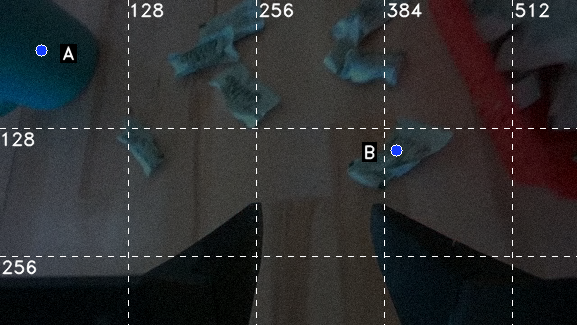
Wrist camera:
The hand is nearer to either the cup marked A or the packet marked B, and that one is the packet.
